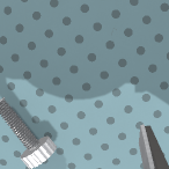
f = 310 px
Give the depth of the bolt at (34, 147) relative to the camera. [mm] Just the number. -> 160
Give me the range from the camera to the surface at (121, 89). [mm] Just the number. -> 162
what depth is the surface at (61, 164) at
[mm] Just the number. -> 175
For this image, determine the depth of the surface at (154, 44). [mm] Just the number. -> 155
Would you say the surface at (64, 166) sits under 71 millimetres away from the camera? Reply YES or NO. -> NO.
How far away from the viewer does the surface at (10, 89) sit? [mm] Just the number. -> 167
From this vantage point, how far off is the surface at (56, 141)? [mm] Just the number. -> 172
